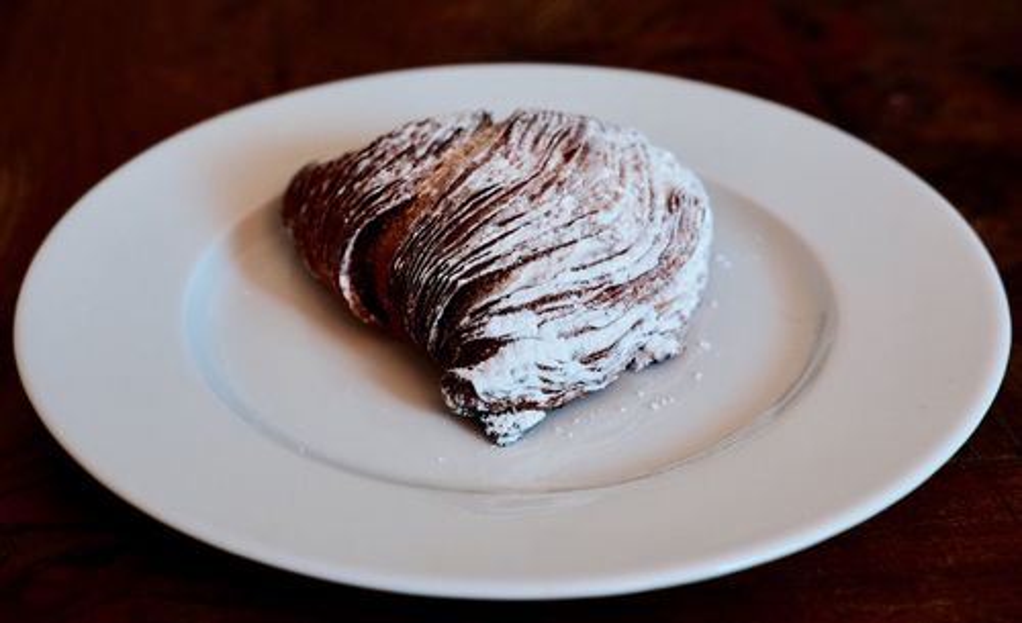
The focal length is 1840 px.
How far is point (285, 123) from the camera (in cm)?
51.5
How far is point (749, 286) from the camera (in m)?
0.458
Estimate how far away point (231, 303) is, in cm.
45.6
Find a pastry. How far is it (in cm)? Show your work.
Position in the image: (512, 254)
Edge pixels: (283, 213), (704, 282)
Size in pixels = sqrt((704 - 283)^2 + (282 - 213)^2) = 427 px
Physical size ≈ 9.9 cm
Depth = focal length * physical size / size in pixels = 1840 * 9.9 / 427 = 42.7 cm
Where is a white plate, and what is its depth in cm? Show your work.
Position in the image: (595, 483)
Edge pixels: (23, 360), (1004, 352)
Size in pixels = sqrt((1004 - 23)^2 + (360 - 352)^2) = 981 px
Physical size ≈ 22.1 cm
Depth = focal length * physical size / size in pixels = 1840 * 22.1 / 981 = 41.5 cm
